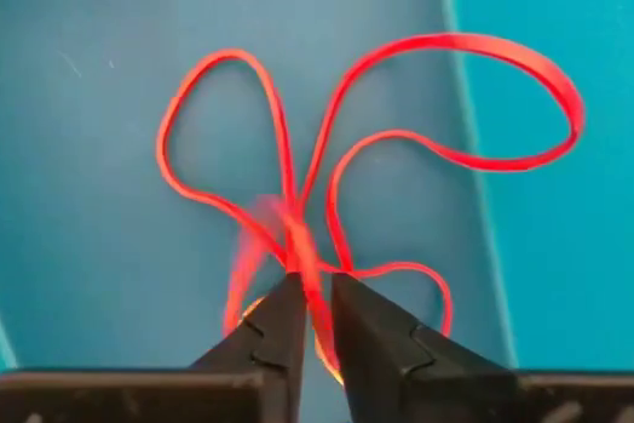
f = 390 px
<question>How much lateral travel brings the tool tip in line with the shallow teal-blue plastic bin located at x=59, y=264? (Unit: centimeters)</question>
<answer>left 8.1 centimeters</answer>
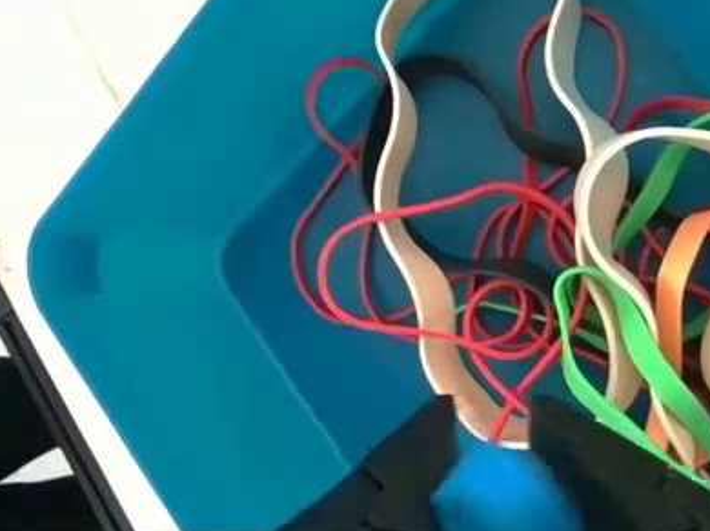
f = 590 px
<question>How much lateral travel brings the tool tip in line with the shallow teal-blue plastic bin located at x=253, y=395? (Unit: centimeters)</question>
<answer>left 7.2 centimeters</answer>
